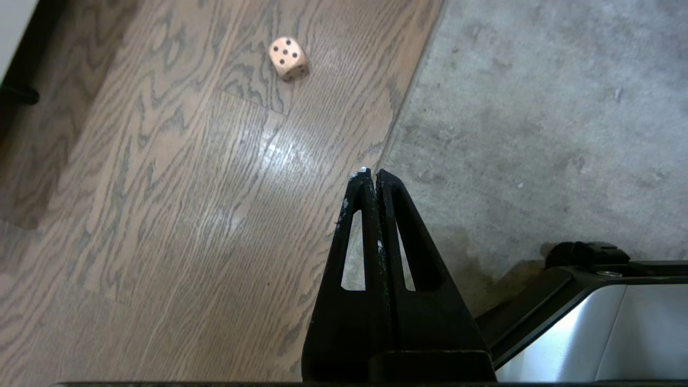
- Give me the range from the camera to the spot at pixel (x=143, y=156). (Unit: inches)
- Approximately 22.9 in
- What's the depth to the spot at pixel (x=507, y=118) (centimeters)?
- Approximately 56.0 cm
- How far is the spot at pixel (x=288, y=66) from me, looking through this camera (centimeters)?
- Approximately 52.4 cm
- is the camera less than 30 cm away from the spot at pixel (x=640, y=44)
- No
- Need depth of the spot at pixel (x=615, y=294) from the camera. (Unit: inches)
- Approximately 12.6 in
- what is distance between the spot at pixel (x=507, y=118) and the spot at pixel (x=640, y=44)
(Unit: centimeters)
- Approximately 23.7 cm
